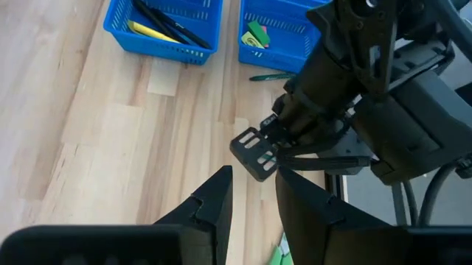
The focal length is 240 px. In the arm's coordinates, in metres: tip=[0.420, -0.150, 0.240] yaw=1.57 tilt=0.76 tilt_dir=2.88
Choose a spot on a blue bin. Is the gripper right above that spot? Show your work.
Blue bin: at (195, 13)
Spot straight below the gripper: (198, 209)
Error right in the image ~ -0.027 m
Error up in the image ~ 0.316 m
Image right, in the arm's axes = (cos(yaw), sin(yaw)) = (cos(1.57), sin(1.57)) = (0.001, 1.000)
Image up, in the arm's axes = (-sin(yaw), cos(yaw)) = (-1.000, 0.001)
Move = error right * image right + error up * image up = -0.027 * (0.001, 1.000) + 0.316 * (-1.000, 0.001) = (-0.316, -0.027) m
Target = tip + move = (0.420, -0.150) + (-0.316, -0.027) = (0.104, -0.177) m
Length of the move = sqrt((-0.316)**2 + (-0.027)**2) = 0.317 m
Lined up (within 0.02 m)? 0.317 >= 0.02, so no
